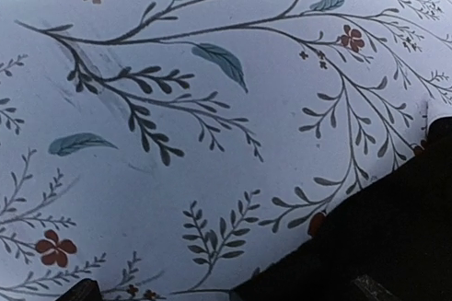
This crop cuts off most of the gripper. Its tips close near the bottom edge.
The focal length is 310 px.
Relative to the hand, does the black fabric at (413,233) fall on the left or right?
Right.
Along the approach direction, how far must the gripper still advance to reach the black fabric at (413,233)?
27 millimeters.
